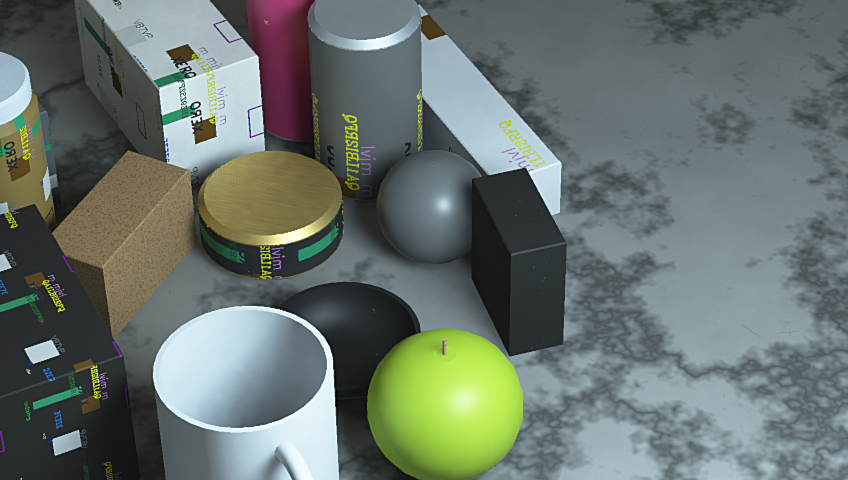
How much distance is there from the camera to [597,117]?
1495 millimetres

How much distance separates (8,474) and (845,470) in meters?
0.442

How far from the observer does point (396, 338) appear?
1.333 m

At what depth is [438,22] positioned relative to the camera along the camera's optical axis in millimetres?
1572

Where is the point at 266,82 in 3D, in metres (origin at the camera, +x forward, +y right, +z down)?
(1.453, -0.097, -0.097)

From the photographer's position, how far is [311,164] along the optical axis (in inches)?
55.45

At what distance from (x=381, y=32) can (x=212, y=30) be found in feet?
0.413

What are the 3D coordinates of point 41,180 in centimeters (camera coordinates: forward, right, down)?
(133.8, -21.6, -3.4)

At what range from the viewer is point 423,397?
3.982ft

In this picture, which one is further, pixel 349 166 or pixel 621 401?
pixel 349 166

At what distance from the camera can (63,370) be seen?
119.8cm

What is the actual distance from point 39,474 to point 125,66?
1.003ft

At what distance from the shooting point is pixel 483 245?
1337 mm

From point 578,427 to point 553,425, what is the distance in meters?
0.014

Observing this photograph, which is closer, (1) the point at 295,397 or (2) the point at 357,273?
(1) the point at 295,397

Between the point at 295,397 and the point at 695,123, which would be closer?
the point at 295,397

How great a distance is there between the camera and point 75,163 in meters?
1.467
